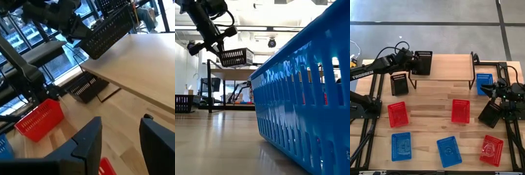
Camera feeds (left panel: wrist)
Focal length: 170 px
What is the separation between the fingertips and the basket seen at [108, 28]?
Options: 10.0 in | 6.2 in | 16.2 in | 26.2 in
16.2 in
